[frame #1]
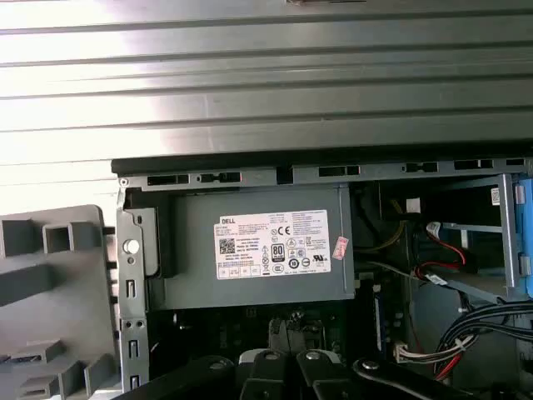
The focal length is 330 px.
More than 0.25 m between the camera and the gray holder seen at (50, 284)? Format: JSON {"answer": true}
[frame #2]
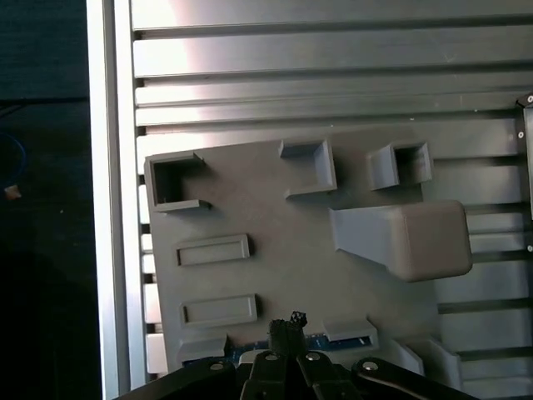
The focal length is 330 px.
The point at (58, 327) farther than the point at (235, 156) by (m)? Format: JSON {"answer_m": 0.788}
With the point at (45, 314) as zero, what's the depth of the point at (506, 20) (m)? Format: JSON {"answer_m": -0.773}
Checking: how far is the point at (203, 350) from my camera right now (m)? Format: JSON {"answer_m": 0.236}
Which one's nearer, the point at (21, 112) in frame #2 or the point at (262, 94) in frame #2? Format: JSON {"answer": "point at (262, 94) in frame #2"}
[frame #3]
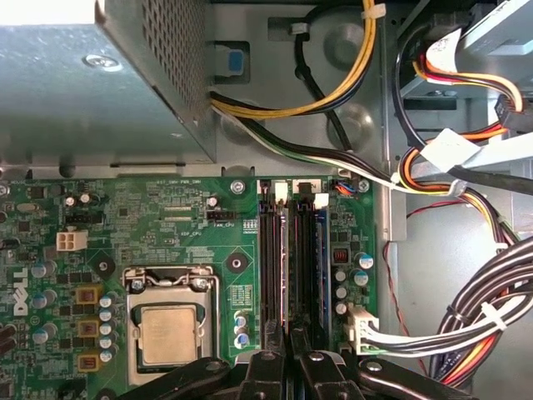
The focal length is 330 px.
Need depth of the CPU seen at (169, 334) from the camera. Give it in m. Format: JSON {"answer_m": 0.182}
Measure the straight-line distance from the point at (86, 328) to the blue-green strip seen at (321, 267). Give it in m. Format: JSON {"answer_m": 0.133}
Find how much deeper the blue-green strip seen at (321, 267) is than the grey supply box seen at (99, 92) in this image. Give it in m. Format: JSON {"answer_m": 0.089}
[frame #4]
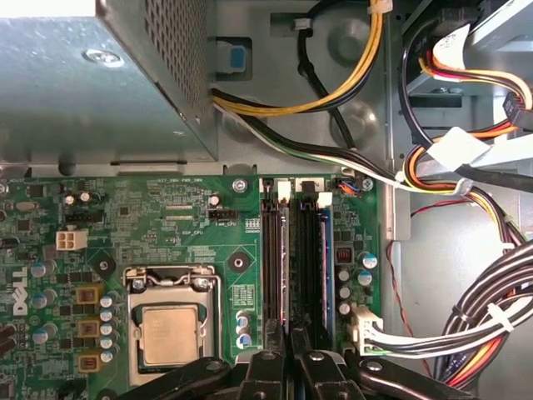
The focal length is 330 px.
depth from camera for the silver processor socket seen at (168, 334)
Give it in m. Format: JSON {"answer_m": 0.180}
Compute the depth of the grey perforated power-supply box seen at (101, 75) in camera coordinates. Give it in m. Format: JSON {"answer_m": 0.066}
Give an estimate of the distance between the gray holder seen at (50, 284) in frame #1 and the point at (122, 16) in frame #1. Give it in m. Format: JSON {"answer_m": 0.321}
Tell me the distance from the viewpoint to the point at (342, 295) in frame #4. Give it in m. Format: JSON {"answer_m": 0.178}
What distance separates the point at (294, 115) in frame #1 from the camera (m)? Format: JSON {"answer_m": 0.384}
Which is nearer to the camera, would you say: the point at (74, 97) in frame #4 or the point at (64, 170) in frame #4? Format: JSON {"answer": "point at (74, 97) in frame #4"}
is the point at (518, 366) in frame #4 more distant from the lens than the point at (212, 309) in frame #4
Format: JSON {"answer": true}
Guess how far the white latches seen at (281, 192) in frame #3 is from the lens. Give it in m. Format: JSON {"answer_m": 0.175}
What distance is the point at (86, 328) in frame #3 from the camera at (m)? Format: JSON {"answer_m": 0.179}
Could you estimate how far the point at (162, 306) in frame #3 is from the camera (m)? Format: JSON {"answer_m": 0.183}
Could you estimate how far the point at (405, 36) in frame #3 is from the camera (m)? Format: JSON {"answer_m": 0.188}
